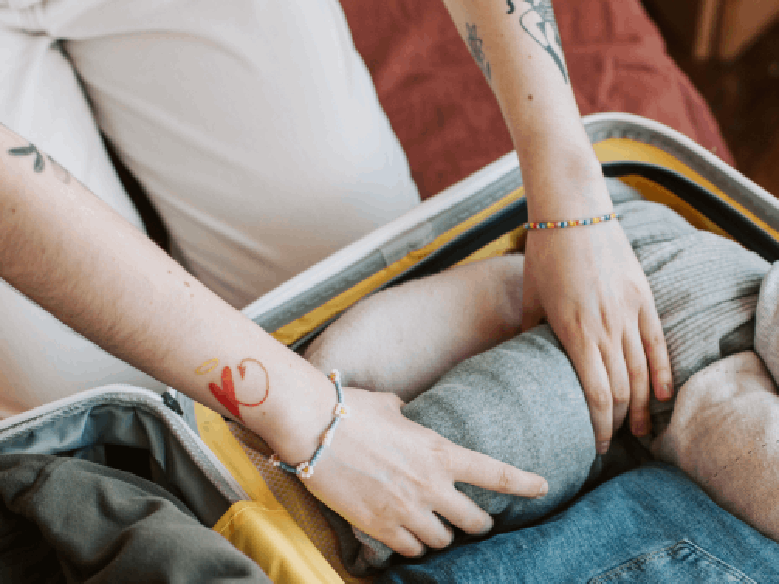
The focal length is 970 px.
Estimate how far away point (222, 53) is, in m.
0.888
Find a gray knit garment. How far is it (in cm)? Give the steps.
Location: (544, 377)
Opposite edges: (349, 566), (736, 243)
Apparent span = sqrt((736 - 349)^2 + (566 - 243)^2) = 504 px
Actual span ≈ 36.8 cm
Distance = focal length * actual span / apparent span = 970 * 36.8 / 504 = 70.8 cm
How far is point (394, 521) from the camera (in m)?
0.658
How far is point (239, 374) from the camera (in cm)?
64.8
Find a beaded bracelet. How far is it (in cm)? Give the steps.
Location: (324, 436)
Opposite edges: (293, 474), (341, 374)
Apparent span = sqrt((341 - 293)^2 + (474 - 374)^2) = 111 px
Actual span ≈ 7.7 cm
Distance = focal length * actual span / apparent span = 970 * 7.7 / 111 = 67.3 cm
